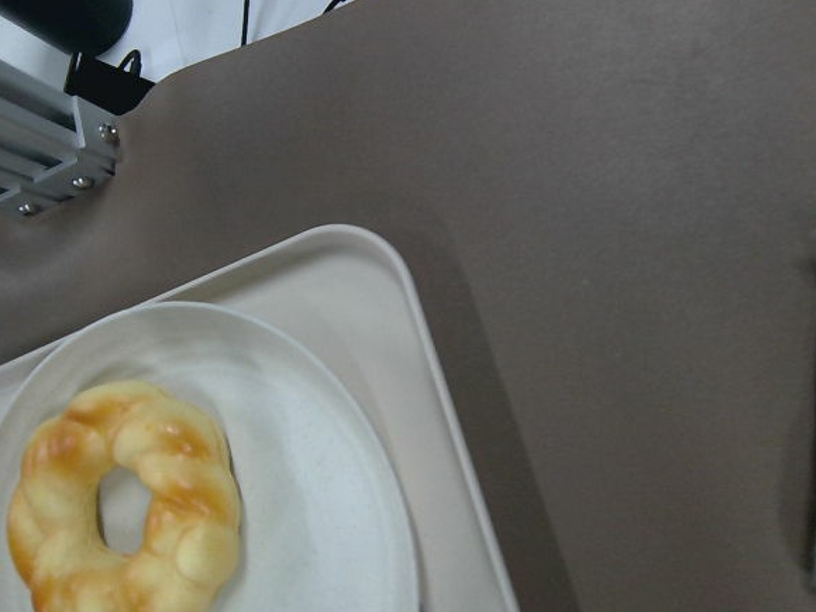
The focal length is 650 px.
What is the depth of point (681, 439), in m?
0.209
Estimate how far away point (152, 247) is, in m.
0.295
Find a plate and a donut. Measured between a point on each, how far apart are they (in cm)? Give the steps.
Plate: at (327, 542), depth: about 23.1 cm
Donut: at (127, 425), depth: about 24.5 cm
Difference in the image plane: about 8.5 cm
Depth difference = 24.5 - 23.1 = 1.4 cm
Distance = sqrt(difference in the image plane^2 + depth difference^2) = sqrt(8.5^2 + 1.4^2) = 8.6 cm
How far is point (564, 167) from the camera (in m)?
0.236
